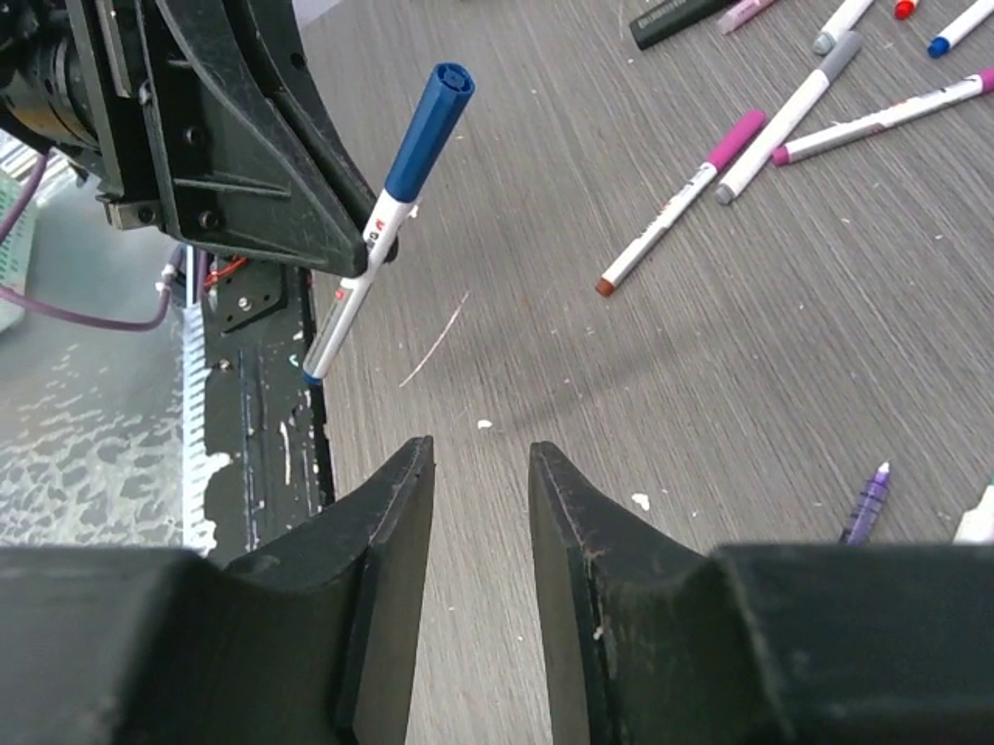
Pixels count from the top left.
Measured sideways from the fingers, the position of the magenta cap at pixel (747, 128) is 15.5 centimeters to the right.
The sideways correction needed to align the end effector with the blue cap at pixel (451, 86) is 0.8 centimeters to the left.
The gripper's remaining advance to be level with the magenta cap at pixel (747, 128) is 26.1 centimeters.
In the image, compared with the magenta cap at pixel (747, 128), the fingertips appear lower.
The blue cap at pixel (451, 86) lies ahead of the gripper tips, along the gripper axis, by 8.4 centimeters.
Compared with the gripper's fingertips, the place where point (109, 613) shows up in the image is lower.
